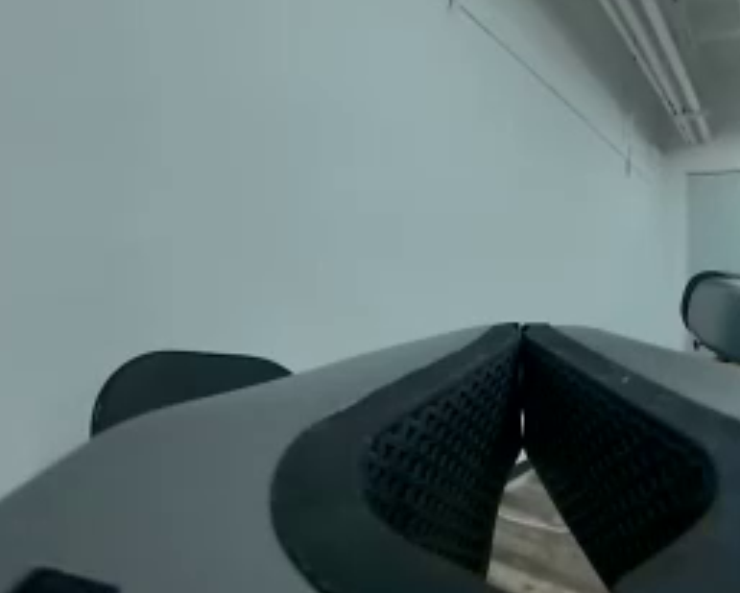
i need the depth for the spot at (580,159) About 2.24m from the camera.
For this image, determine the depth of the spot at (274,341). The depth is 1.23m.
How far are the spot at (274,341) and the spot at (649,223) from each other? Roughly 3.22m.
